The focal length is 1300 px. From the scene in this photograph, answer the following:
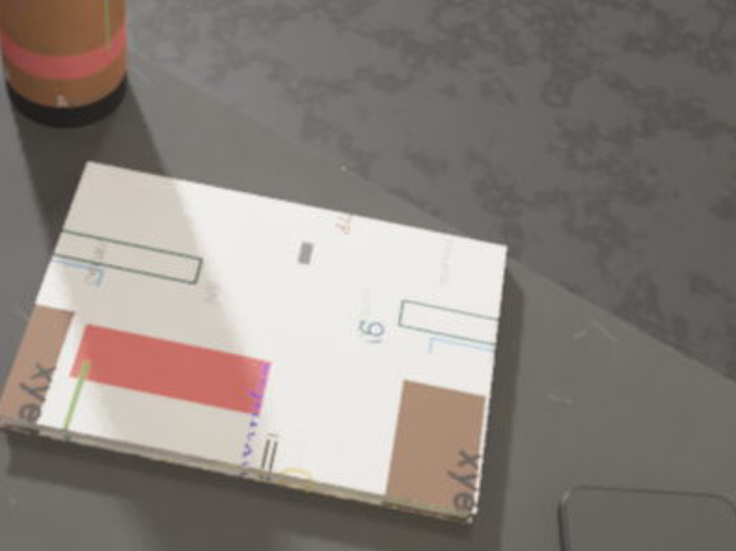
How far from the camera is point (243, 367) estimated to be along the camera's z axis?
0.524 meters

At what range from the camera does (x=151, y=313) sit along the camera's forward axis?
1.746 feet

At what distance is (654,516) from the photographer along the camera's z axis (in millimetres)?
514

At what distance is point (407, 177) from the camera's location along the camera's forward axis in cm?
148.3

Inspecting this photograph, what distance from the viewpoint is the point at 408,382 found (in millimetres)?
530

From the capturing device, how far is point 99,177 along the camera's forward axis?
567mm
